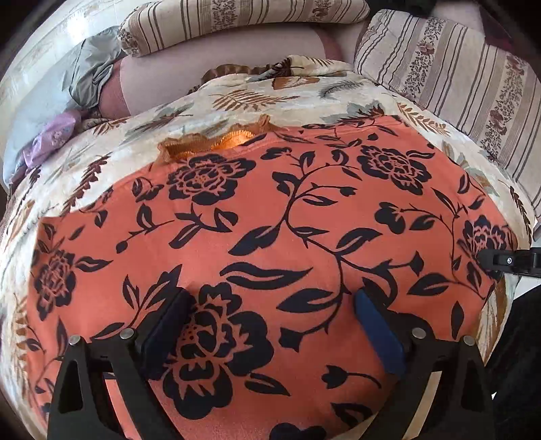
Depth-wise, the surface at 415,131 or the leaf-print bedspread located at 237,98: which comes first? The surface at 415,131.
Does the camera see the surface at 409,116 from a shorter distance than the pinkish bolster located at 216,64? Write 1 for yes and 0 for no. 1
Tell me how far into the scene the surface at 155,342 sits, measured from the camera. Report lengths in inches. ~2.6 inches.
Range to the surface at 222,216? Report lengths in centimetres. ~13.3 centimetres.
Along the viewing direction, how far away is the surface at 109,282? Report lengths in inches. ~4.1 inches.
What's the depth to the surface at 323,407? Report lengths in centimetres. ~6.1 centimetres.
